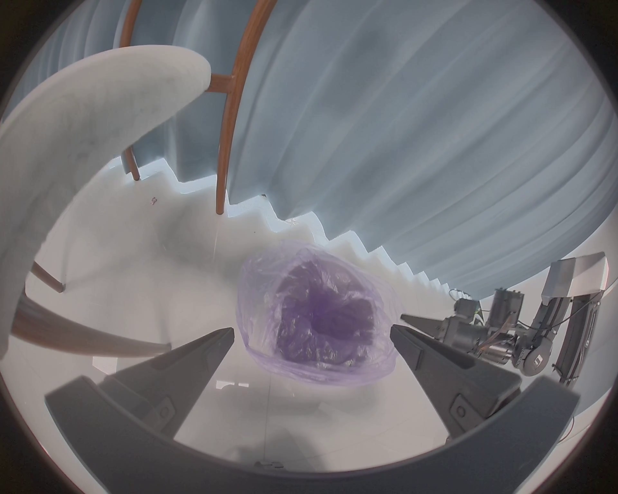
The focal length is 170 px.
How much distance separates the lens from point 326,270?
1.118 feet

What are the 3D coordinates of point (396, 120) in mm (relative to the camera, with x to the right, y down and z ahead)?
(222, -330, 332)

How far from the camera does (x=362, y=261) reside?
76.3 cm

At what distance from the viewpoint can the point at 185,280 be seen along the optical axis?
0.378m

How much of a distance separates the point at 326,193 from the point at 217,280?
0.446 meters

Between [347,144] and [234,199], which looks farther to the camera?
[234,199]

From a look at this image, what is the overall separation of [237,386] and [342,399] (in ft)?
1.168

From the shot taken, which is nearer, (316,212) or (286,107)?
(286,107)

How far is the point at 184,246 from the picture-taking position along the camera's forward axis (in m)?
0.410

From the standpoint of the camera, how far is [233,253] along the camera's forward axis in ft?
1.570

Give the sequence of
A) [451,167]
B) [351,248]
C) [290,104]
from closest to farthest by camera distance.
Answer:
[290,104]
[451,167]
[351,248]

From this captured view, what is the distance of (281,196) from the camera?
0.523 meters

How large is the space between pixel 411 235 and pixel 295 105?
0.690 metres

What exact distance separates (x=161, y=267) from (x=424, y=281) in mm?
1339

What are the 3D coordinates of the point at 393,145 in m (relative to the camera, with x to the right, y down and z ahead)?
(0.228, -0.283, 0.384)

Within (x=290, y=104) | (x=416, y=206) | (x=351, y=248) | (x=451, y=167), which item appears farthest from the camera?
(x=351, y=248)

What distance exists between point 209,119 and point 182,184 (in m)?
0.256

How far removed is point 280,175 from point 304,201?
0.369 feet

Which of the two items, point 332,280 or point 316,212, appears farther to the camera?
point 316,212

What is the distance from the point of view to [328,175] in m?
0.460

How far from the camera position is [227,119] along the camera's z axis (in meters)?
0.248

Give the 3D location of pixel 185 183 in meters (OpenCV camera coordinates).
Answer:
(-0.442, -0.232, 0.480)

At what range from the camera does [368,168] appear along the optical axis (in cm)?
46.7
